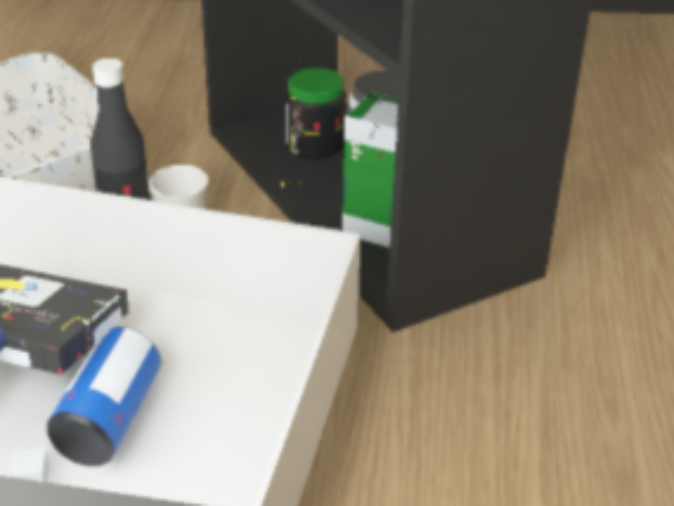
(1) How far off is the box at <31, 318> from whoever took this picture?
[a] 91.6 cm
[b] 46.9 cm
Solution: a
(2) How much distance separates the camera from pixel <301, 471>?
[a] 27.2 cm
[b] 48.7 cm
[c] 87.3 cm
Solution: c
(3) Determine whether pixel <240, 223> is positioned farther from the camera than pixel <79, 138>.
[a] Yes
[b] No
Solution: b
